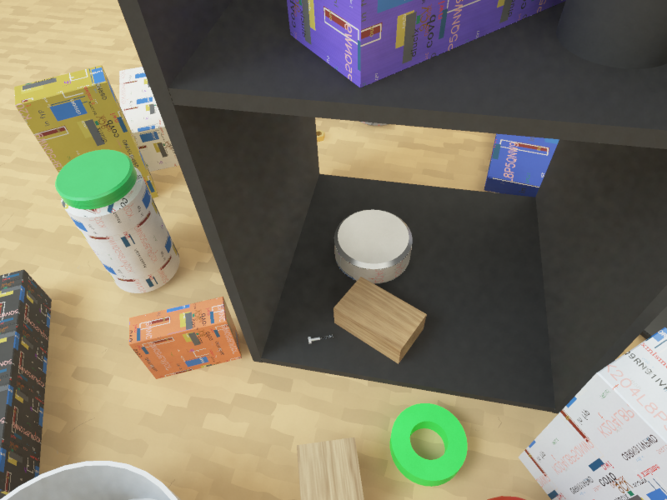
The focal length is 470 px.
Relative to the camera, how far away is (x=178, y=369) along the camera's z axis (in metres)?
0.462

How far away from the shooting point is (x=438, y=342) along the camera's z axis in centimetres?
47.0

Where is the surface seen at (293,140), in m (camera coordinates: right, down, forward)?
(-0.041, -0.111, 0.478)

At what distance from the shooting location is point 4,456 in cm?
37.3

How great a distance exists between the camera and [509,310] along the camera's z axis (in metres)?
0.490

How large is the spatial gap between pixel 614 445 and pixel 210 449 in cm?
31.6

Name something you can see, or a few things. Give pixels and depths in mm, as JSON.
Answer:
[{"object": "jar", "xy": [118, 219], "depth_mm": 440}, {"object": "block", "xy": [379, 319], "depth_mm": 456}, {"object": "box", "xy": [78, 118], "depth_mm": 511}]

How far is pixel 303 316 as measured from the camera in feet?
1.622

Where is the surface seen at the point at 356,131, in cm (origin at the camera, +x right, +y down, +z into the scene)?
(3.4, -17.6, 70.1)

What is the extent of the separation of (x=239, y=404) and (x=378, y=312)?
15.7 cm

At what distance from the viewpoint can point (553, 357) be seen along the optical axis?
44.9 cm

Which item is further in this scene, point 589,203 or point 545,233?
point 545,233

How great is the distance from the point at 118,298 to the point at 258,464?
247 mm

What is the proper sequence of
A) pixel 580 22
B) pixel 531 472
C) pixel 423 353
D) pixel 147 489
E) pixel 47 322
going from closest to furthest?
pixel 580 22 < pixel 147 489 < pixel 531 472 < pixel 423 353 < pixel 47 322

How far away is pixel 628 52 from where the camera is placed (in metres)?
0.225

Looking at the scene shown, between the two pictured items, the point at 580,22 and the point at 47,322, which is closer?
the point at 580,22

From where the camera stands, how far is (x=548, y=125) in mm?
210

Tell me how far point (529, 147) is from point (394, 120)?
1.551 feet
